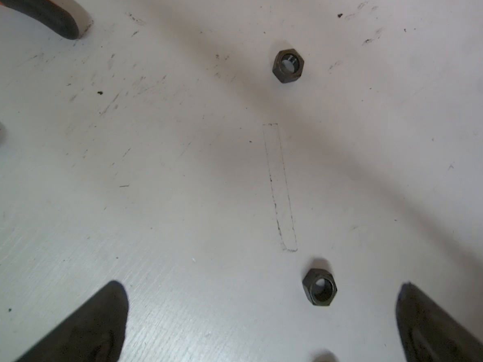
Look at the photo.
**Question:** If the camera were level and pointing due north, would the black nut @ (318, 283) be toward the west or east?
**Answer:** east

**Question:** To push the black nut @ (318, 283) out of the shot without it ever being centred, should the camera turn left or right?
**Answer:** left

